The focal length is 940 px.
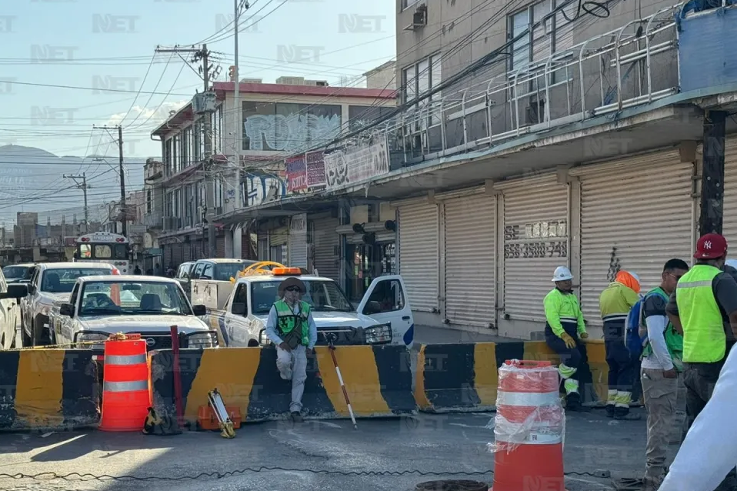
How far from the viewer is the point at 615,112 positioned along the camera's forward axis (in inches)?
572

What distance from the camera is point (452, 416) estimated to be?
12.1 meters

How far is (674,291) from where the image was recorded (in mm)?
8599

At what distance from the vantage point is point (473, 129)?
70.0 ft

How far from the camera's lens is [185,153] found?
197ft

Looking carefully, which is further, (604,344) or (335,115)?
(335,115)

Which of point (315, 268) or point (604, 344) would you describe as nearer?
point (604, 344)

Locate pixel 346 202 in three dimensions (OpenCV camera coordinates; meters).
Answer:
(-0.70, -1.36, 29.93)

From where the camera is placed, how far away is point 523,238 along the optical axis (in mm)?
21702

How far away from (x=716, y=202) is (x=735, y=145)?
337 centimetres

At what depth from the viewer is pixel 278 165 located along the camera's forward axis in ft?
143

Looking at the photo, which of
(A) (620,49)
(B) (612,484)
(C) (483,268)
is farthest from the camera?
(C) (483,268)

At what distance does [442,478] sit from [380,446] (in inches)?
64.4

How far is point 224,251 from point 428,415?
1566 inches

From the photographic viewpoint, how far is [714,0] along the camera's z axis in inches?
498

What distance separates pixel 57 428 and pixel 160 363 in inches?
52.9

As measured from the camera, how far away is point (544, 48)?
21.6 meters

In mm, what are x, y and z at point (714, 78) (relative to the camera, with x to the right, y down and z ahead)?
(4496, -2175, 12431)

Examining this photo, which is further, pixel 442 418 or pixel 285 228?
pixel 285 228

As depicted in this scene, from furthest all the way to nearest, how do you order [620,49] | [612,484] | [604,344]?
[620,49]
[604,344]
[612,484]

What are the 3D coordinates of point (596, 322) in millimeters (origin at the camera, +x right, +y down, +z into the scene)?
(4568, 1552, 18965)

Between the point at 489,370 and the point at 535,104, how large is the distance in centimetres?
822

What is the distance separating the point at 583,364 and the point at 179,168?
5185cm
